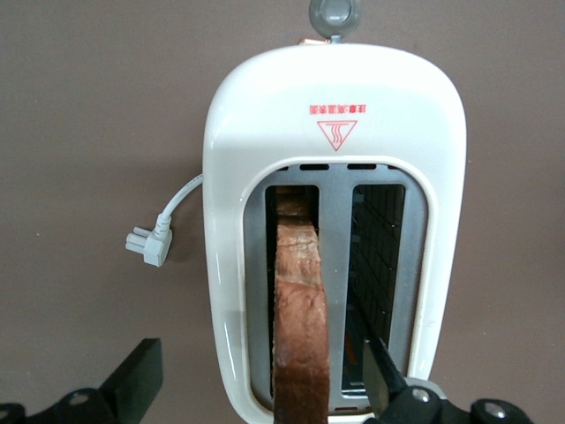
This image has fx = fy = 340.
### Point 138,350: more than 5.9 cm from the lens or not? True or false?
True.

### Point 323,60: more than 7.1 cm from the lens or not? True or false?
True.

### Please determine whether point 46,250 is closer to the camera than point 331,355. True or false?
False.

### Which lies at the greater depth: point 371,33 or point 273,118?
Point 371,33.

